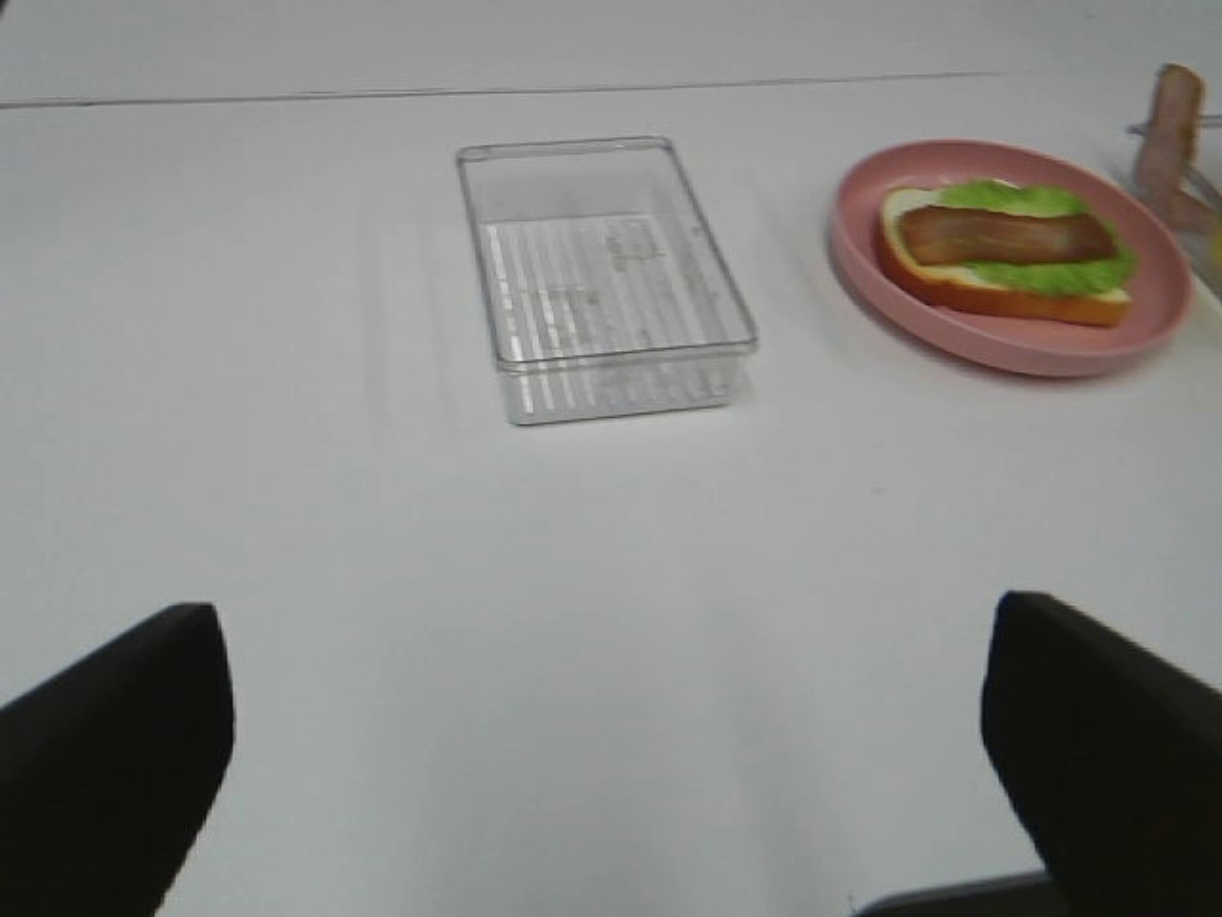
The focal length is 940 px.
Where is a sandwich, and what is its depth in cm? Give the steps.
Location: (986, 247)
Edge pixels: (881, 235), (1136, 261)
Size in the image = sqrt((1136 - 881)**2 + (261 - 235)**2) = 256 px
Actual size ~ 14.7 cm
Distance from the camera = focal length * actual size / size in the image = 940 * 14.7 / 256 = 54.0 cm
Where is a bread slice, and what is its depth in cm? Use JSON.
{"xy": [940, 285], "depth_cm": 54.3}
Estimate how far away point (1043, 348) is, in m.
0.50
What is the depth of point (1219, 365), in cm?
54.5
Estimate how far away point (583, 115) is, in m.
0.68
